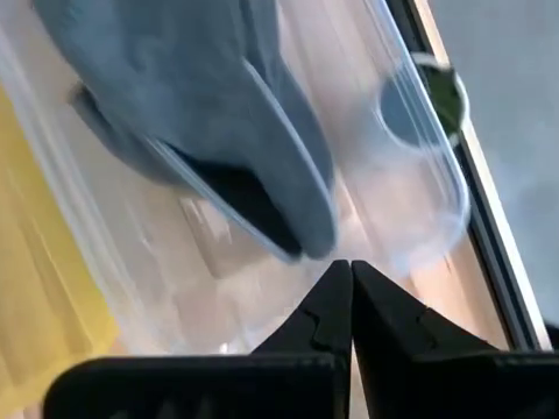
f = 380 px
Input: In terms of distance from the camera, does point (x=356, y=165) exceed point (x=453, y=37)? Answer yes or no.
Output: No.
Input: Is point (x=390, y=23) at a shallower depth than point (x=285, y=343)? Answer yes or no.
Output: No.
Input: Tell me the distance from the viewpoint to point (x=184, y=233). Measure in cm. Round it. Don't use digits.
Output: Thirty-three centimetres.
Input: what depth is point (x=547, y=120) at
Measure in cm. Round it. Don't use digits.
Output: One hundred thirty-five centimetres.
Input: please estimate depth for point (x=26, y=192)
Measure in cm. Round it. Don't use digits.
Output: Thirty-three centimetres.
Input: Based on this photo, what's the distance between point (x=285, y=343) and point (x=356, y=165) in cm? Round it. Don't use digits.
Output: Thirty centimetres.
